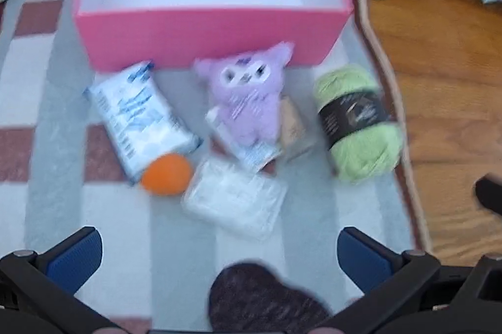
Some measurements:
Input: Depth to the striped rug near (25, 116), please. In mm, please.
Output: 390 mm
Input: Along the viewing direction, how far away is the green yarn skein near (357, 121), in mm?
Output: 347 mm
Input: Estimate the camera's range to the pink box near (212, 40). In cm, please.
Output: 38 cm
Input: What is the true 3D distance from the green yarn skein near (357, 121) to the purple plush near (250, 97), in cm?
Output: 11 cm
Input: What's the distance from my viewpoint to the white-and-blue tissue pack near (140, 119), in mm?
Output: 378 mm
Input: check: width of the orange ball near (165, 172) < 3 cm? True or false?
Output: false
